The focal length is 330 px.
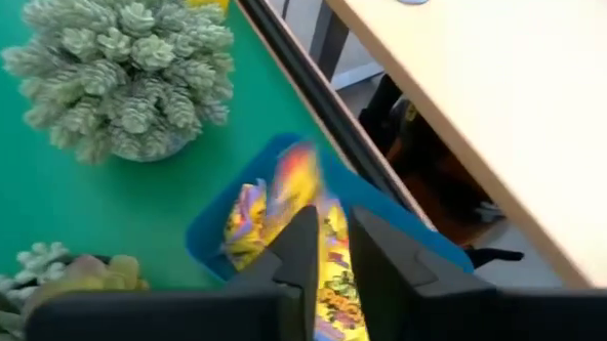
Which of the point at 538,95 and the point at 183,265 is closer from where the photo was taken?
the point at 183,265

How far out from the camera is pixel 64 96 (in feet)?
0.69

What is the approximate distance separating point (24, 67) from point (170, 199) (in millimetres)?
143

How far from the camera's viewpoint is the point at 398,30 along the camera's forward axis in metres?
0.42

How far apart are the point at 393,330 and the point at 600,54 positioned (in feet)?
1.95

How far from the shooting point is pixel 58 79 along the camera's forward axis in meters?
0.21

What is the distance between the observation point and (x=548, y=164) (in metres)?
0.37

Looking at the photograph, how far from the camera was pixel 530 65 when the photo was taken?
435 mm

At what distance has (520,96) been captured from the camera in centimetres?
40.6

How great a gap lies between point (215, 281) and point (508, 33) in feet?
1.59

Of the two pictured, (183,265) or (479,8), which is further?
(479,8)

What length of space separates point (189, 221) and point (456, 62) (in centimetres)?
36.1

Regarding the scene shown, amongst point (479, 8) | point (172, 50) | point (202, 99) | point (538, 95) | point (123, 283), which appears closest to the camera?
point (123, 283)

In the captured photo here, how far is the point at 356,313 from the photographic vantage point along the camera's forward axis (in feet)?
0.82

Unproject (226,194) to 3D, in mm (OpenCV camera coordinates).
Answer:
(-58, 18, 248)

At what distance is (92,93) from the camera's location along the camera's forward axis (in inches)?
8.16

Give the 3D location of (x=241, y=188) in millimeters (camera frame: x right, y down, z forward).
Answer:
(-48, 14, 257)

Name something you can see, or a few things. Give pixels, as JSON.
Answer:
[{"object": "blurred yellow sweet", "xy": [294, 175]}]
